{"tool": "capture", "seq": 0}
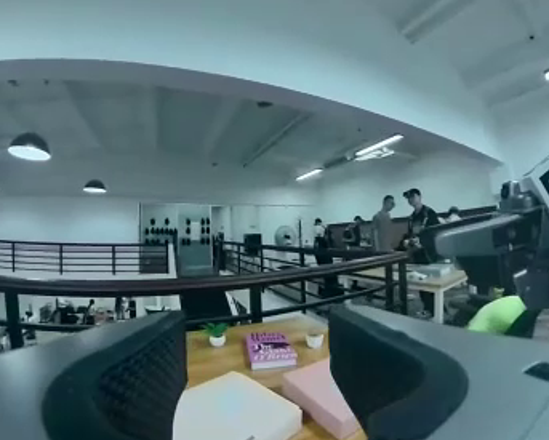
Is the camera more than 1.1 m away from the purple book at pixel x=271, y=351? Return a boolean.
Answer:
false
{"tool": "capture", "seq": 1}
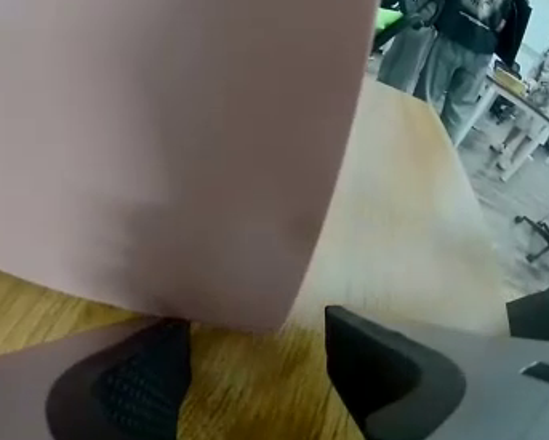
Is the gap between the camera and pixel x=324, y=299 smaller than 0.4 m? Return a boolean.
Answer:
true
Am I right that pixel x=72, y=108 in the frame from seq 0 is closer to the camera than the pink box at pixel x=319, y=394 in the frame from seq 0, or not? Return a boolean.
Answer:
false
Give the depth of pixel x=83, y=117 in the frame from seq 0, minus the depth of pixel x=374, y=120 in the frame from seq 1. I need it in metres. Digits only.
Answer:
3.25
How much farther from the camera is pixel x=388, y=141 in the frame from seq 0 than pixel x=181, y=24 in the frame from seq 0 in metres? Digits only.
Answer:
3.28
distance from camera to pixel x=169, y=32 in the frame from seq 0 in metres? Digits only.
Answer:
1.08
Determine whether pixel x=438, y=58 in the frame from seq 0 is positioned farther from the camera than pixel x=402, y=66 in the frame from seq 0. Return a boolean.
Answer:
true
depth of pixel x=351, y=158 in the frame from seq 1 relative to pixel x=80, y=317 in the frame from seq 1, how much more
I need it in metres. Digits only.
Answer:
0.11
